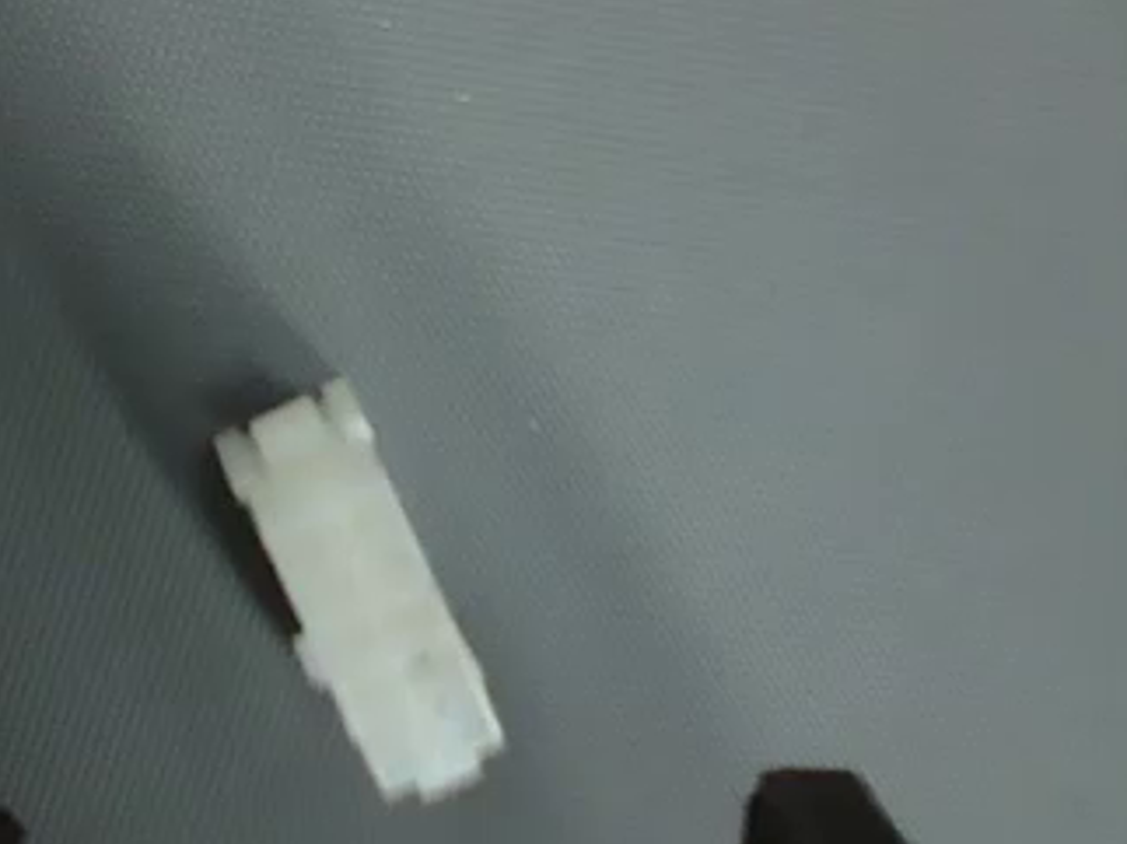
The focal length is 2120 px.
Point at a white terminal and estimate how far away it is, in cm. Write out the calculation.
Location: (383, 646)
Endpoints: (301, 629), (428, 571)
Size in pixels = √((428 − 301)² + (629 − 571)²) = 140 px
Physical size ≈ 1.1 cm
Depth = focal length × physical size / size in pixels = 2120 × 1.1 / 140 = 16.7 cm
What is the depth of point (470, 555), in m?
0.17
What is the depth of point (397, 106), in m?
0.16
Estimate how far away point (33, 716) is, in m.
0.17
